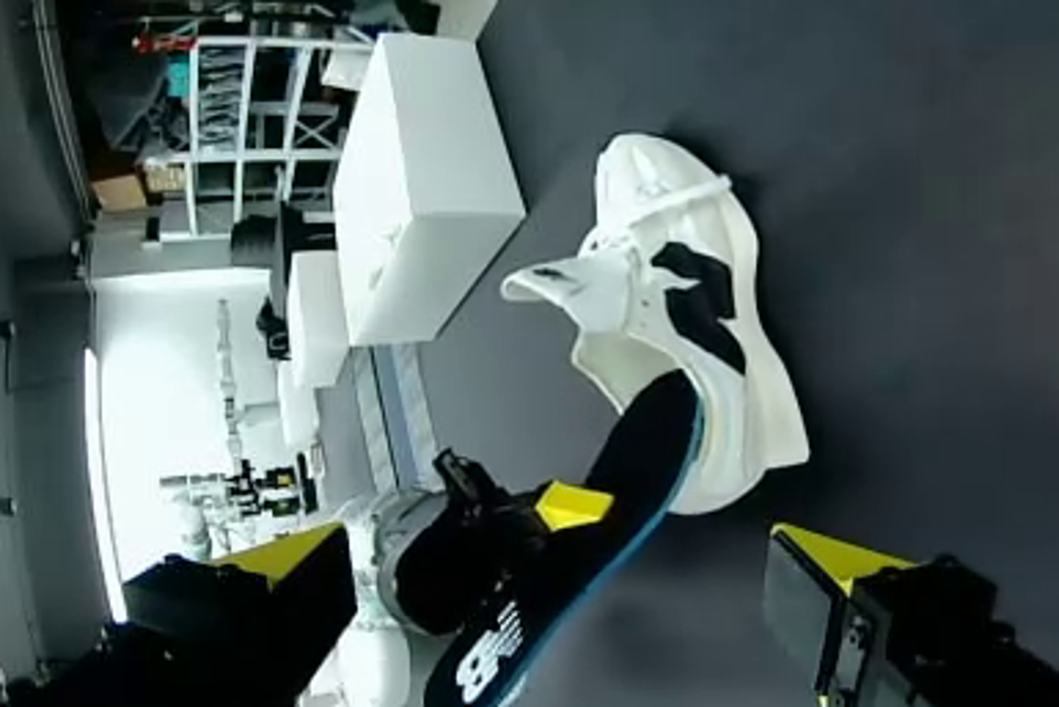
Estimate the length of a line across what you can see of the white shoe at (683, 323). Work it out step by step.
Real size ≈ 21.6 cm
Edge pixels: (597, 215), (794, 463)
Size in pixels = √((794 − 597)² + (463 − 215)²) = 317 px
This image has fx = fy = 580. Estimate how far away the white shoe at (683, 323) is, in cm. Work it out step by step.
Depth = focal length × real size ÷ size in pixels = 580 × 21.6 ÷ 317 = 39.5 cm
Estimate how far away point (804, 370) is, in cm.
36.3
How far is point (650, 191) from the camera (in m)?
0.40
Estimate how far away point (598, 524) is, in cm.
30.6
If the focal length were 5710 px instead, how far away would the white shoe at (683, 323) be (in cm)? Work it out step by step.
Depth = focal length × real size ÷ size in pixels = 5710 × 21.6 ÷ 317 = 389.1 cm
